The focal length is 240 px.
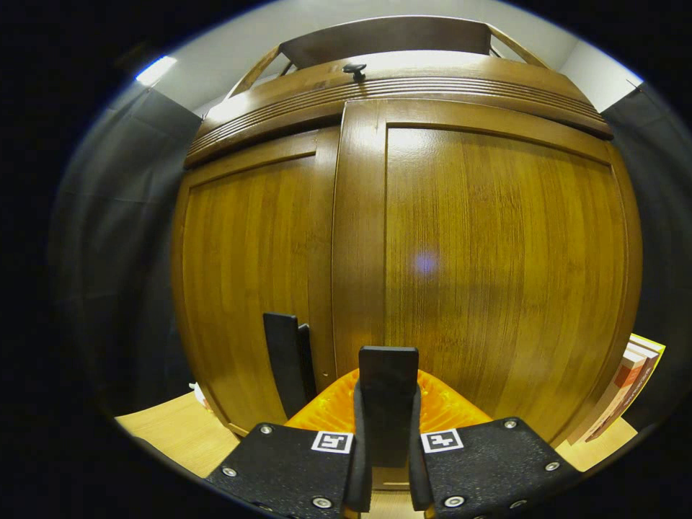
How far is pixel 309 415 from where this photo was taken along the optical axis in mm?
80

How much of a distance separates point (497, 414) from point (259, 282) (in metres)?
0.273

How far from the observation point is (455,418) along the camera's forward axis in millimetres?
66

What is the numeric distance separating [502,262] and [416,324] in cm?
7.6

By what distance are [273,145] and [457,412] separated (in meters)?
0.305

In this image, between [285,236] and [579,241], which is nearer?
[579,241]

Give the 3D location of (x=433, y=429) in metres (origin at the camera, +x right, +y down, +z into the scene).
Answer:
(0.030, 0.075, 0.062)

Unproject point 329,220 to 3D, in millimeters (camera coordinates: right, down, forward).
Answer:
(-15, -38, 197)

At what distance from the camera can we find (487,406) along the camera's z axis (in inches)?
5.07

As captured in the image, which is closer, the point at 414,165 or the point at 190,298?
the point at 414,165

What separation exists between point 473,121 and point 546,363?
22.7 centimetres

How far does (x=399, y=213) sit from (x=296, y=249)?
107 millimetres

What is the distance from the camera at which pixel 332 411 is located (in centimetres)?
8.4

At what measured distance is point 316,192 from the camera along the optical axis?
204 millimetres

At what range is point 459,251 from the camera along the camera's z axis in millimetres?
138

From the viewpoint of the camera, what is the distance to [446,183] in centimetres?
14.0

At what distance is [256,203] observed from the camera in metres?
0.235

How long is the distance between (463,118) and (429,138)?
1.44 inches

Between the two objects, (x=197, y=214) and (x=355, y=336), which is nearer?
(x=355, y=336)

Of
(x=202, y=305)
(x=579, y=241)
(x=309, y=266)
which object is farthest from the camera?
(x=202, y=305)

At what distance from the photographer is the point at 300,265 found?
8.32 inches

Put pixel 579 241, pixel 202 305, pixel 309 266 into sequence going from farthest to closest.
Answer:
pixel 202 305
pixel 309 266
pixel 579 241

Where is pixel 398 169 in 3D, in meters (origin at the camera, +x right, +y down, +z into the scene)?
(0.035, -0.073, 0.149)
